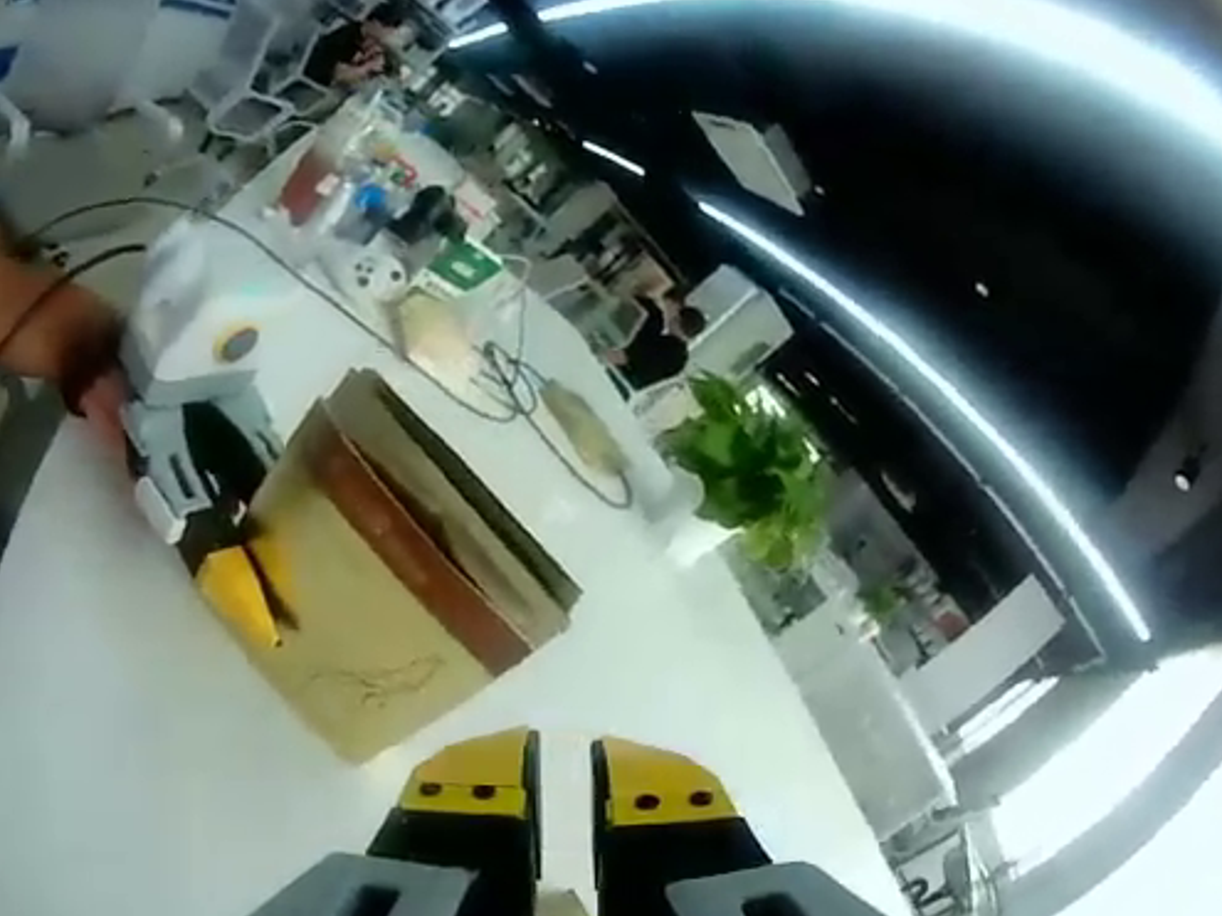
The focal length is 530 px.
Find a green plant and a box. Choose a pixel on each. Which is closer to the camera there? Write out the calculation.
Green plant: at (751, 458), depth ~ 79.5 cm
Box: at (423, 593), depth ~ 18.6 cm
Compare the depths: 18.6 < 79.5
Answer: box
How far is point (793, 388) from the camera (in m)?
5.954
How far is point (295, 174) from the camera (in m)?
0.557
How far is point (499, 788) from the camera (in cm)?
8.3
